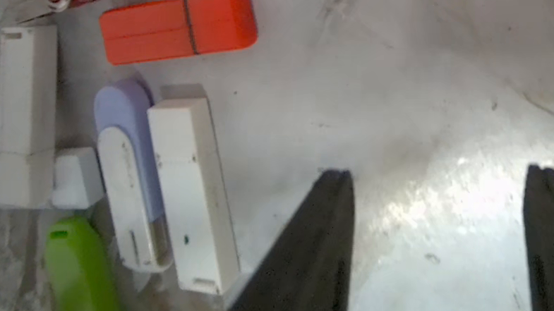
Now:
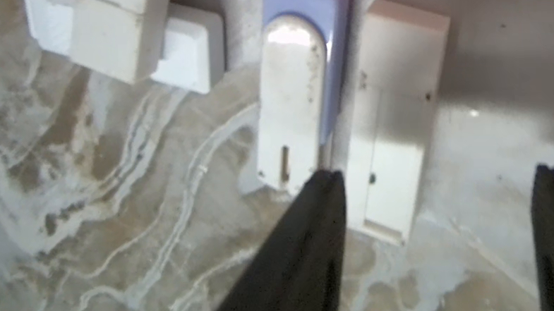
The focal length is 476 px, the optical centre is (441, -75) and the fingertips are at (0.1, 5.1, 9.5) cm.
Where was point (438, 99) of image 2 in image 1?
[206, 159]
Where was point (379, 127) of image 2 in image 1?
[176, 193]
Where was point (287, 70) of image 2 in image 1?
[114, 167]
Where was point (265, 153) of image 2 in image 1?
[121, 242]
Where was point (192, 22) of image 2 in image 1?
[71, 156]
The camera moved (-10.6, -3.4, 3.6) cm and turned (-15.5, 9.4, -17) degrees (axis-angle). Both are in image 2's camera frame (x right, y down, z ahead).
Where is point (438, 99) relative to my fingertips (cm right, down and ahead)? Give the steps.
Same point in image 1: (206, 159)
Lens distortion: small
Without the rotation = (206, 159) rotated by (15.5, -9.4, 17) degrees = (79, -58)
Disparity in x = 79 − 438 = -359 px
Pixels from centre = 79 − 441 = -362 px
Depth = (focal length × move right − pixels from centre × move ahead) / disparity = (476 × (-10.6) − (-362) × 3.6) / (-359) = (-5045.6 − (-1303.2)) / (-359) = -3742.4 / (-359) = 10.4 cm
Right of the camera ≈ -0.1 cm
Down from the camera ≈ 3.6 cm
From the fingertips = (right, down, depth) − fingertips = (-0.1, 3.6, 10.4) − (0.1, 5.1, 9.5) = (-0.2, -1.5, 0.9) cm
Between the fingers? maybe
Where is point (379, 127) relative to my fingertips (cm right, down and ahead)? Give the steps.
Same point in image 1: (176, 193)
Lens distortion: small
Without the rotation = (176, 193) rotated by (15.5, -9.4, 17) degrees = (41, -34)
Disparity in x = 41 − 379 = -338 px
Pixels from centre = 41 − 441 = -400 px
Depth = (focal length × move right − pixels from centre × move ahead) / disparity = (476 × (-10.6) − (-400) × 3.6) / (-338) = (-5045.6 − (-1440)) / (-338) = -3605.6 / (-338) = 10.7 cm
Right of the camera ≈ -1.4 cm
Down from the camera ≈ 4.2 cm
From the fingertips = (right, down, depth) − fingertips = (-1.4, 4.2, 10.7) − (0.1, 5.1, 9.5) = (-1.5, -0.9, 1.2) cm
Between the fingers? maybe
